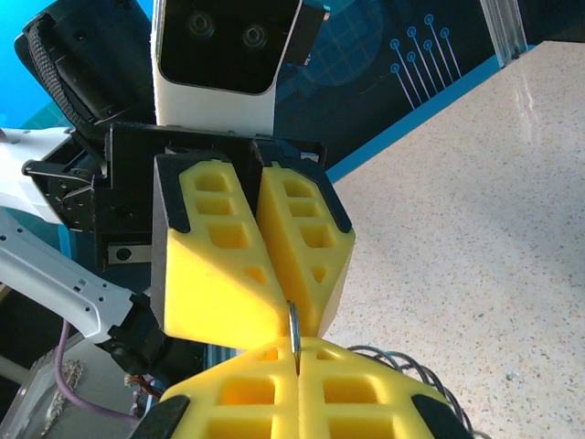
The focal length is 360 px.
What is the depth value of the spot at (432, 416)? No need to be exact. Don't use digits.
Six centimetres
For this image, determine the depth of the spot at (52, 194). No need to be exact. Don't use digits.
Twenty-four centimetres
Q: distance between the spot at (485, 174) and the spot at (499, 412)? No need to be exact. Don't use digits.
Thirty-one centimetres
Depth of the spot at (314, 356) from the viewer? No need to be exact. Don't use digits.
Eight centimetres
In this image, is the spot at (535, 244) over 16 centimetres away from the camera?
Yes
